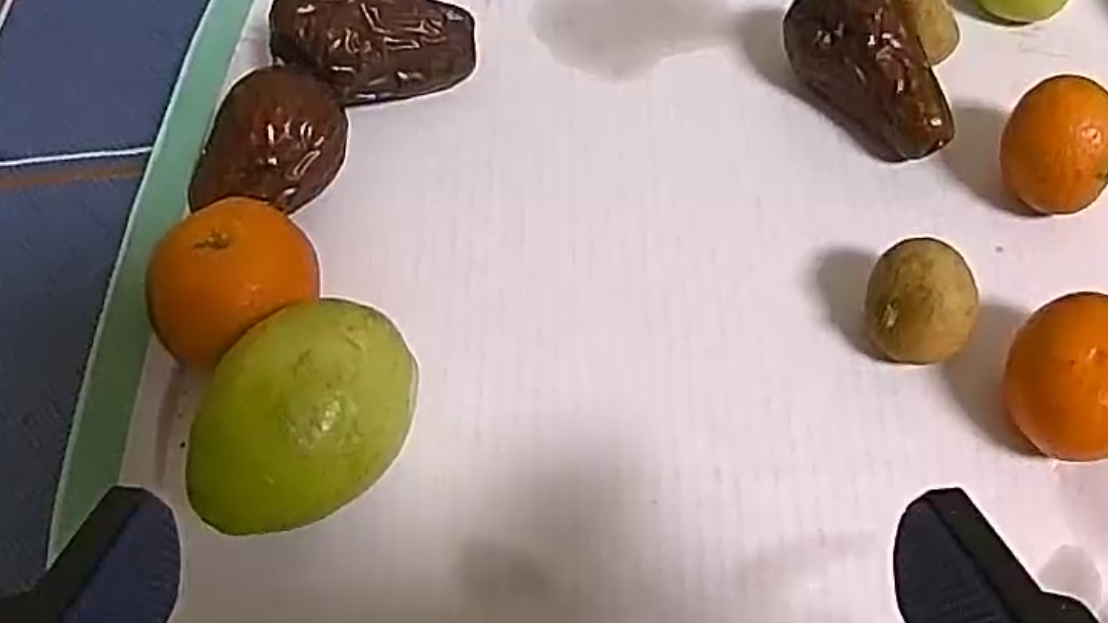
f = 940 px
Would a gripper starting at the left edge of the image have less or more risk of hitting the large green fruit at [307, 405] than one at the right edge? more
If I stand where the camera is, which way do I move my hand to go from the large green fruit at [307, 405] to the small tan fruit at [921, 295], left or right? right
